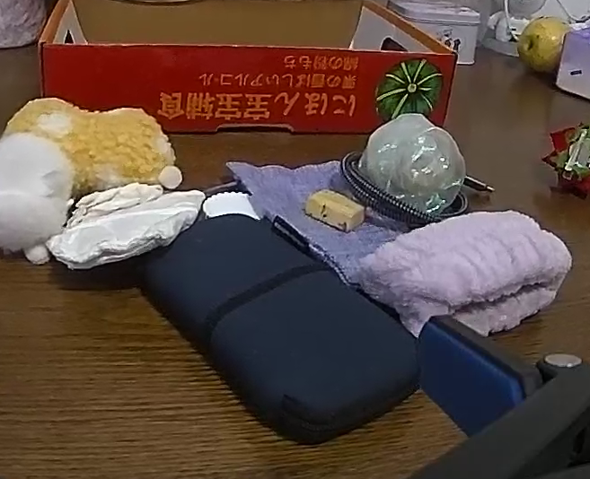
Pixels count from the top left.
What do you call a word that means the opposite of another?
An antonym

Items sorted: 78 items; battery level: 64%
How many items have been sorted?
78 items

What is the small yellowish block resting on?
It is resting on a purple cloth.

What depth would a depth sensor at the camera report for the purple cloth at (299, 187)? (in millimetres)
425

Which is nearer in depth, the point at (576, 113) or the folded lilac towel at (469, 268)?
folded lilac towel at (469, 268)

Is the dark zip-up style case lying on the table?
Yes

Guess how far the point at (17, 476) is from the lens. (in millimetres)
217

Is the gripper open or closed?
It's not clear, because only part of the gripper is in view.

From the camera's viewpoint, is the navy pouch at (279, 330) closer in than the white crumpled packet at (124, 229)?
yes

